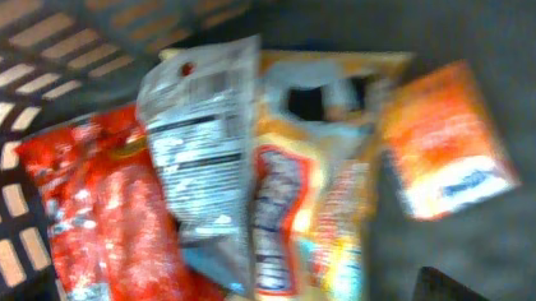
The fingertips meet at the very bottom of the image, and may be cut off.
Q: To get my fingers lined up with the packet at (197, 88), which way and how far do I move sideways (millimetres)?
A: I'd say 21 mm left.
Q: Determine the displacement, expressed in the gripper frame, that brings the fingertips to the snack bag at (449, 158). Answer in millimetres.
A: It's 114 mm right, 32 mm down and 127 mm forward in the gripper's frame.
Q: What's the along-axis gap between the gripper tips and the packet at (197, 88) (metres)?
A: Around 0.134 m forward.
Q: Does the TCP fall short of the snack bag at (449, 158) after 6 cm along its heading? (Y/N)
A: Y
